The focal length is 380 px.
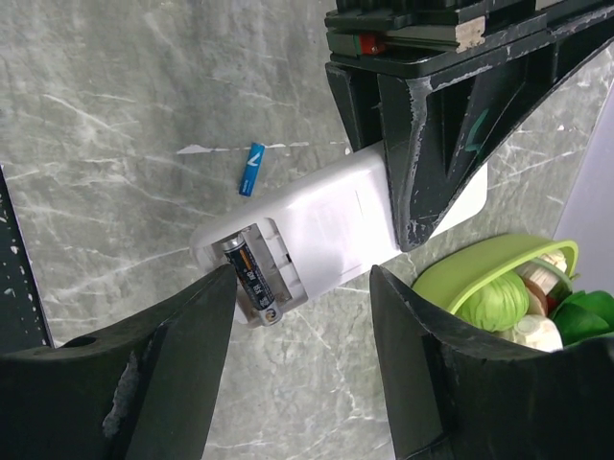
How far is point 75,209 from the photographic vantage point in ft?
0.84

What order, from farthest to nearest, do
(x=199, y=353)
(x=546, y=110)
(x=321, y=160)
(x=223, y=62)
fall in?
(x=546, y=110)
(x=321, y=160)
(x=223, y=62)
(x=199, y=353)

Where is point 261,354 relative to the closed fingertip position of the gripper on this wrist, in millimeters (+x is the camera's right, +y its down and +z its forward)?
(-51, 117, 256)

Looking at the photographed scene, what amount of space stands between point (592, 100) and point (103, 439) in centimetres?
66.8

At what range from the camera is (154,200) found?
0.916 feet

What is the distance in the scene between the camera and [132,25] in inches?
8.97

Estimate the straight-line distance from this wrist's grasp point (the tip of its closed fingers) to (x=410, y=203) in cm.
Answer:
5.2

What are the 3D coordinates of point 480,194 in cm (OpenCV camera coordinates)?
(7.7, -1.6, 17.5)

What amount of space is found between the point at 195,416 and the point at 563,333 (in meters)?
0.57

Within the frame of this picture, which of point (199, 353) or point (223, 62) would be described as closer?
point (199, 353)

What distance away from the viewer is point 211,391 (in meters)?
0.12

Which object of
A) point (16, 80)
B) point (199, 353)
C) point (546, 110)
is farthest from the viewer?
point (546, 110)

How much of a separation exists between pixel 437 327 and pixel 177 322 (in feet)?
0.20

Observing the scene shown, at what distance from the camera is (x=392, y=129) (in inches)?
5.10

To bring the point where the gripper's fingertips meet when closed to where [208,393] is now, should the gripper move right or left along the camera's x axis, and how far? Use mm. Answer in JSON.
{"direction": "left", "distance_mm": 26}

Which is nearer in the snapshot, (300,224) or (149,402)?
(149,402)

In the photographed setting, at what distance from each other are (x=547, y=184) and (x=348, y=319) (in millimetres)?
371

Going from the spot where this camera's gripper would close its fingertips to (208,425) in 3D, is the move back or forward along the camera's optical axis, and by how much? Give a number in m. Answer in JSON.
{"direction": "back", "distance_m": 0.035}

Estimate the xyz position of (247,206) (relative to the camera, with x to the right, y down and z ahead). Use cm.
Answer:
(-2.6, -0.8, 14.6)

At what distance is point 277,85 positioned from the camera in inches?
11.40

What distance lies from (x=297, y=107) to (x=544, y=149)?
15.48 inches

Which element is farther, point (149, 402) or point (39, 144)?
point (39, 144)

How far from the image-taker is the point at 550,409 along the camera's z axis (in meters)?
0.04

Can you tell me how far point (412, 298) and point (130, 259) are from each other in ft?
0.82

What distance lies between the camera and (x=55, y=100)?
0.22 meters

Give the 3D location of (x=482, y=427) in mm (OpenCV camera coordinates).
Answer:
(25, 29, 55)

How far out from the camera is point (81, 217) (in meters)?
0.26
